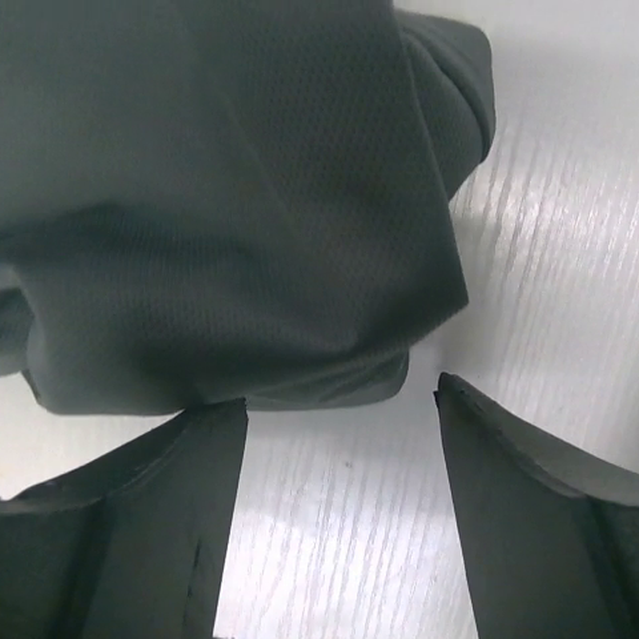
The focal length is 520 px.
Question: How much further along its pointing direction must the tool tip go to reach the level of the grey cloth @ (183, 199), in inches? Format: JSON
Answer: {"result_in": 0.5}

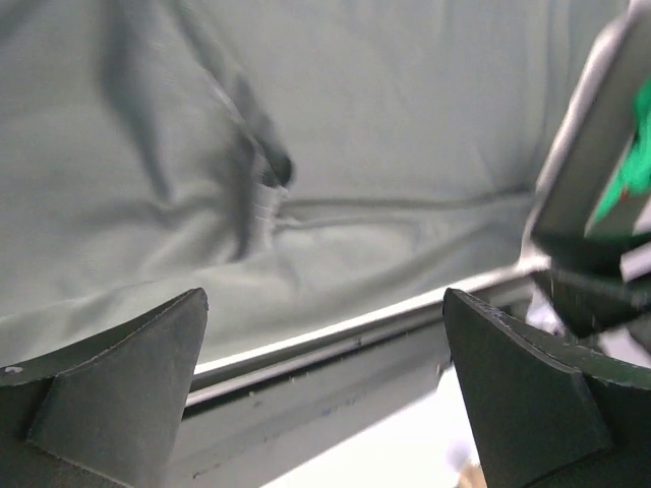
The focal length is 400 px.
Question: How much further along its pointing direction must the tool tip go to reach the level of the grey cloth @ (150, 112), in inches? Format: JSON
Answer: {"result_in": 2.9}

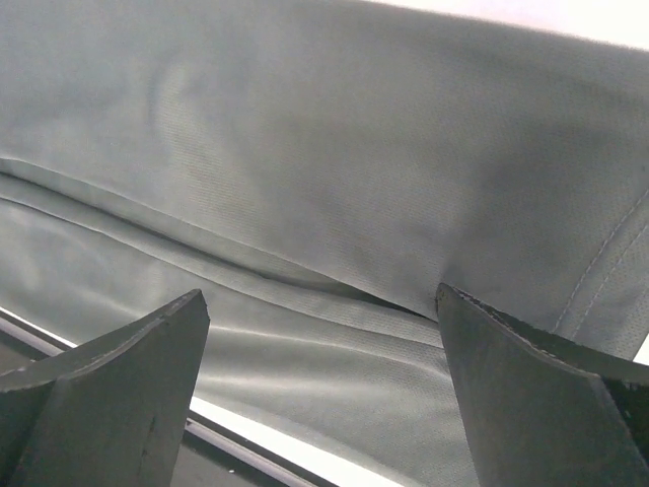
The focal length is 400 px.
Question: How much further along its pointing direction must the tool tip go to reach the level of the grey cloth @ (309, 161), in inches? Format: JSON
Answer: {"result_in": 2.1}

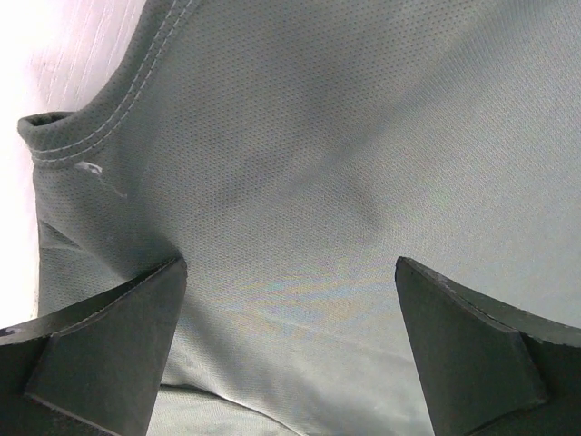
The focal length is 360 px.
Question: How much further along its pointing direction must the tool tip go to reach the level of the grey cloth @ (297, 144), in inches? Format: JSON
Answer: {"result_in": 0.9}

